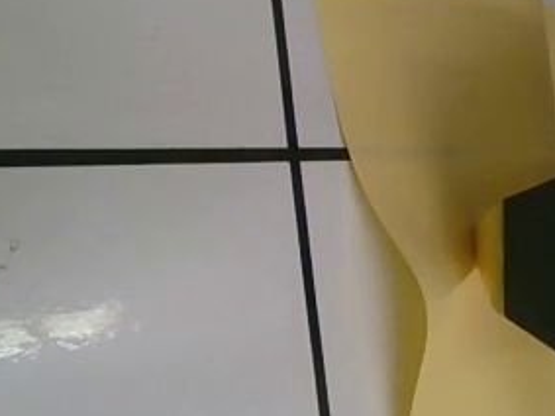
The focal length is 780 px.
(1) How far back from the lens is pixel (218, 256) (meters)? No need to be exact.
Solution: Maybe 0.20 meters.
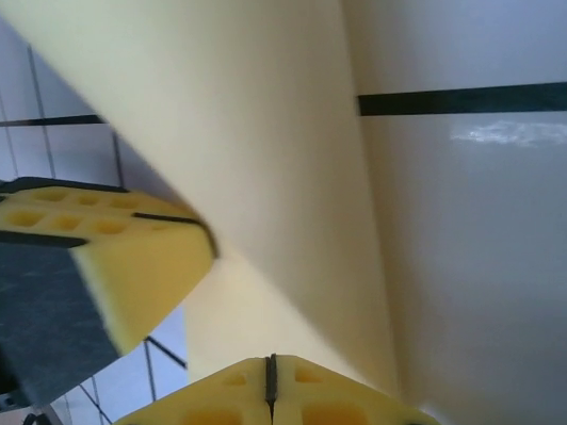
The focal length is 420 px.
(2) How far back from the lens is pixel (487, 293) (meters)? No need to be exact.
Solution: Maybe 0.08 meters.
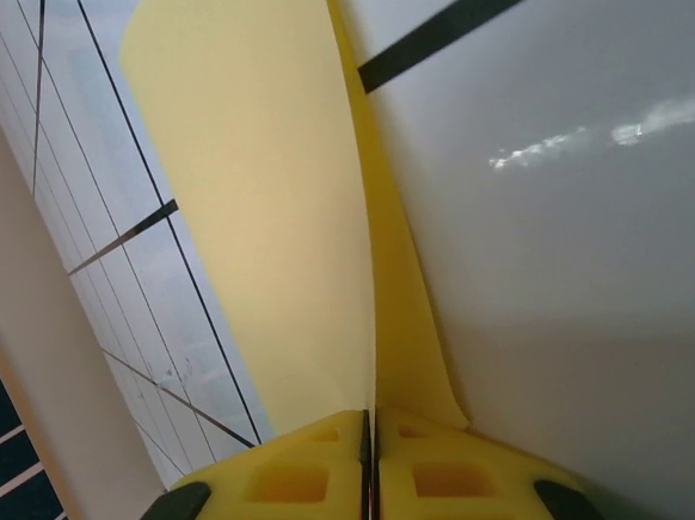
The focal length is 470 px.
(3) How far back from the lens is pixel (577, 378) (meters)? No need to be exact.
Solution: Maybe 0.06 meters.
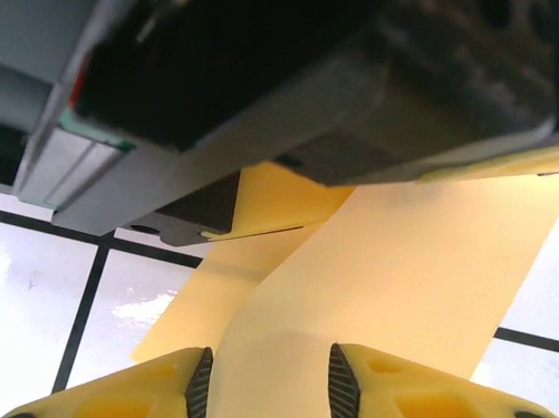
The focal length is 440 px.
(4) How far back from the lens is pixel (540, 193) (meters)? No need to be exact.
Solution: Maybe 0.17 meters.
